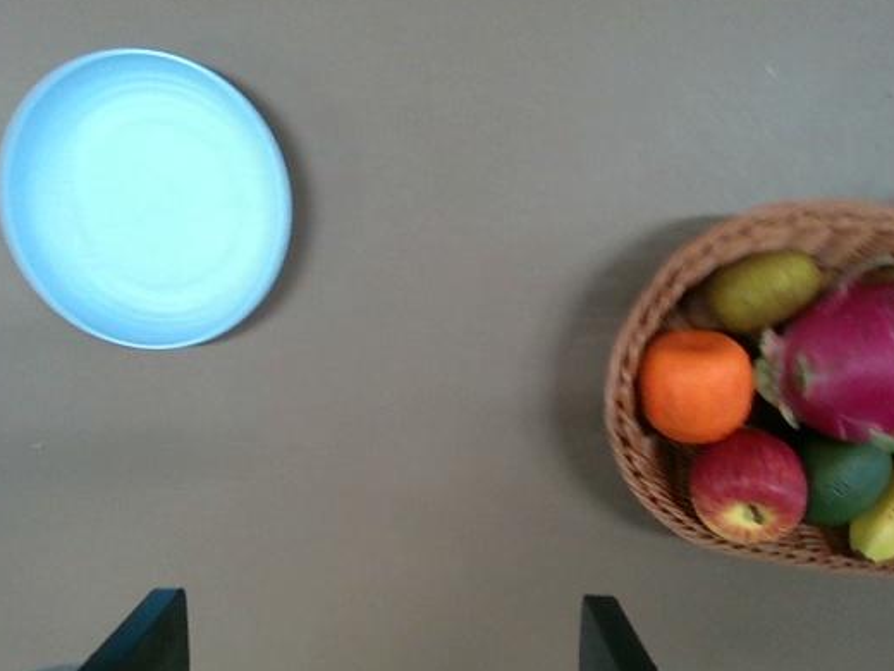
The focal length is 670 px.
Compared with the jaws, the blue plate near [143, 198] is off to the left.
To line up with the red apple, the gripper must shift right.
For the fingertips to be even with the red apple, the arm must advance 25.1 centimetres.
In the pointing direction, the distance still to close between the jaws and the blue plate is 32.0 centimetres.
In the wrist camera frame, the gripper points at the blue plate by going up.
